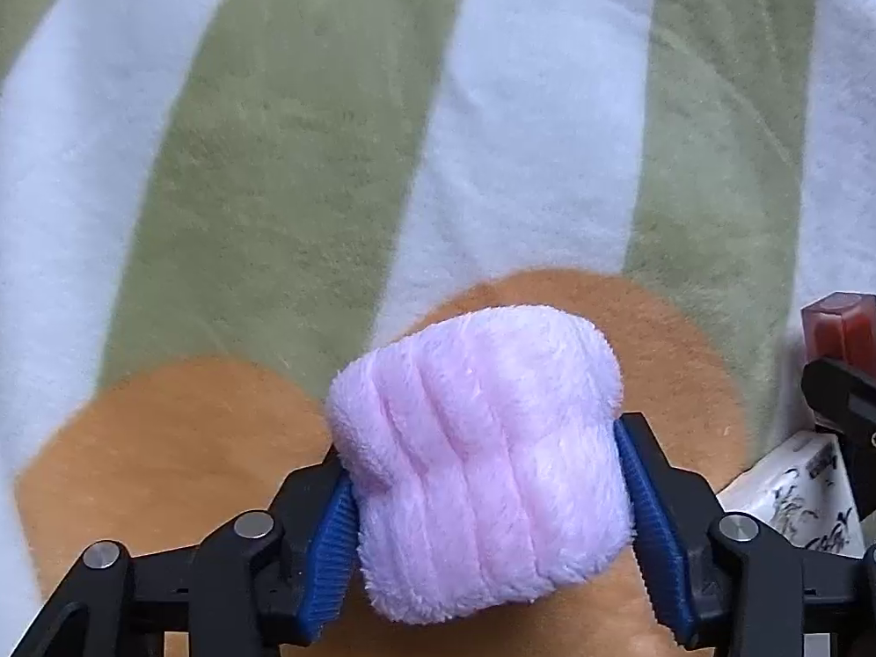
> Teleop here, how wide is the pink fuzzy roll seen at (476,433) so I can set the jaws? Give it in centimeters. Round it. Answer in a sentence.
From the image, the width of the pink fuzzy roll seen at (476,433) is estimated at 5 cm.
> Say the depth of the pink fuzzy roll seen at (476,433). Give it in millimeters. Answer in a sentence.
The pink fuzzy roll seen at (476,433) sits 89 mm from the camera.
